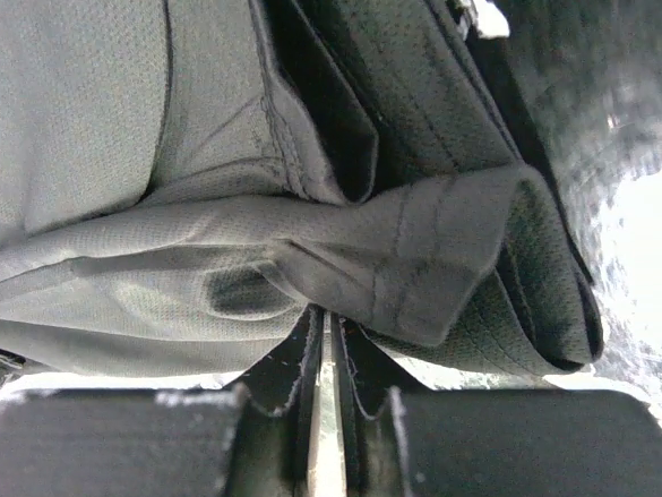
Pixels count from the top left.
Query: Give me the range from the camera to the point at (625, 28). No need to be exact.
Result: 7cm.
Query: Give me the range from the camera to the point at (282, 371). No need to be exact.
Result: 9cm.
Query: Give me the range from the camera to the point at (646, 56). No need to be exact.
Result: 7cm.
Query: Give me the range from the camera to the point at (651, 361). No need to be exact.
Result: 12cm.
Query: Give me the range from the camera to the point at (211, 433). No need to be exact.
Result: 4cm.
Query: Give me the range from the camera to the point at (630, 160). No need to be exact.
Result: 8cm.
